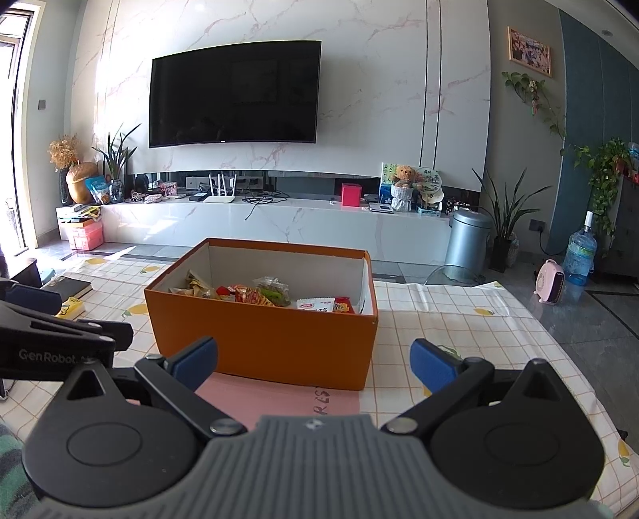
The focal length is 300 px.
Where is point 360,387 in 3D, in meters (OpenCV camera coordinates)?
(0.056, 0.152, 0.359)

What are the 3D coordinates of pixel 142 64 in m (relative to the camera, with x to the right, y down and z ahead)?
(-1.313, -1.547, 1.579)

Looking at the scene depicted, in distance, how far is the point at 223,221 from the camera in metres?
1.798

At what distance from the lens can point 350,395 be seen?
0.353 metres

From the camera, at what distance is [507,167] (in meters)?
1.768

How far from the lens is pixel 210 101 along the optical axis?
1626 millimetres

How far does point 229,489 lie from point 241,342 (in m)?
0.318

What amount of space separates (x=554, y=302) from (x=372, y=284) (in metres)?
1.677

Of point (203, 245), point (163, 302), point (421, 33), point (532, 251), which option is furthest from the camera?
point (532, 251)

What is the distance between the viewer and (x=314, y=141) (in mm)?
1715

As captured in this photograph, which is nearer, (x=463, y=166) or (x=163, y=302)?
(x=163, y=302)

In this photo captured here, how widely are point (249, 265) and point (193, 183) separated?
5.641 ft

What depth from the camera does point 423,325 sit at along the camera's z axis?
0.501m

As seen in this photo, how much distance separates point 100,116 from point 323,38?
1861mm

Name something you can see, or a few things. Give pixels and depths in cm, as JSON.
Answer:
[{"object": "dark notebook", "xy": [68, 288], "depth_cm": 49.6}, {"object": "yellow duck-print pack", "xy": [72, 308], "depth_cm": 42.6}, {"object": "pink sheet", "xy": [288, 399], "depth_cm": 34.0}, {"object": "orange cardboard box", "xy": [264, 339], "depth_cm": 33.9}]

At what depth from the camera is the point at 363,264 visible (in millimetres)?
512

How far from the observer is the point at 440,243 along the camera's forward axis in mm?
1774

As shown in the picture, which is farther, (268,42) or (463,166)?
(463,166)
